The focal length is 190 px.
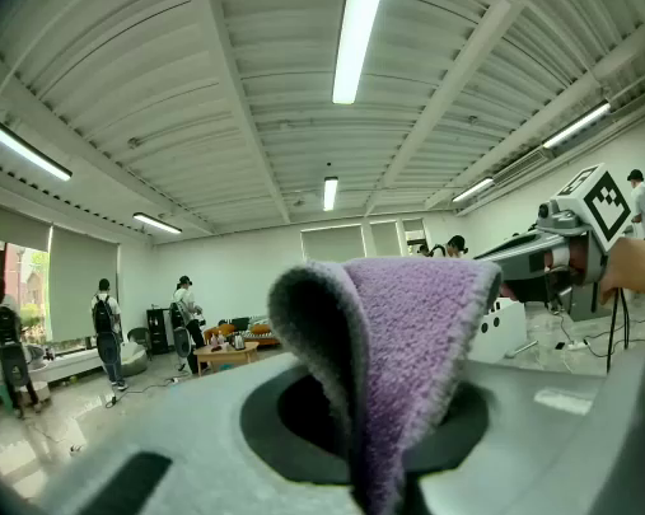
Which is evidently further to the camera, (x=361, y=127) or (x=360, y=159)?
(x=360, y=159)

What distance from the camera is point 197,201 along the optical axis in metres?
3.207

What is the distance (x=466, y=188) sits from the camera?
11.195ft

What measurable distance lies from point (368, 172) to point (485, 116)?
6.509 ft

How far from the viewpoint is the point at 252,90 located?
4.464 ft

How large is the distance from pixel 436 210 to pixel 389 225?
59.65 inches

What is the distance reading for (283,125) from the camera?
184.2 cm

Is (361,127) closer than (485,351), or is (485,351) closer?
(485,351)

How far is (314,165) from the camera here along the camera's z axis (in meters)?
2.727

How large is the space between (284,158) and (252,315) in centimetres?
362.9

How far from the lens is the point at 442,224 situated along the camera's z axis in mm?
4677

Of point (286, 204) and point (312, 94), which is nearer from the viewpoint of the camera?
point (312, 94)

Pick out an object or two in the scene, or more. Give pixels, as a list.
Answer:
- purple cloth (393,359)

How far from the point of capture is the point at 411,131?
6.489 ft

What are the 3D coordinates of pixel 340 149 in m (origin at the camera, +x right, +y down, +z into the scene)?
(0.211, -1.471, 2.379)

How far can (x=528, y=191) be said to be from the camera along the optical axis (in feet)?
8.315

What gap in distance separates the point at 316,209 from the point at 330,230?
2.178ft

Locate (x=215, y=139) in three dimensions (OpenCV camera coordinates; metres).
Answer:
(-1.266, -1.317, 1.880)
